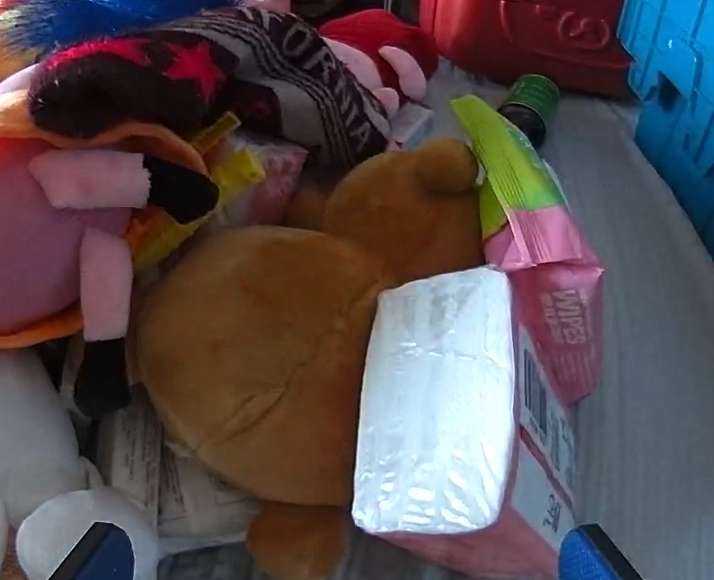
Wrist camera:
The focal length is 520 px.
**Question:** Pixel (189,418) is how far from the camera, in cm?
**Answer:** 17.1

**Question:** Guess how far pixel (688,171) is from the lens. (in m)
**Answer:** 0.368

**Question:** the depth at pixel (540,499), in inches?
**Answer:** 5.8

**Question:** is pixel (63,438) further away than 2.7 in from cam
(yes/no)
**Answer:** Yes.

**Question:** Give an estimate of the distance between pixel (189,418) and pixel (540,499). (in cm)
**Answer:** 12.2

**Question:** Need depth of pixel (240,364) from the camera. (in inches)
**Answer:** 6.6

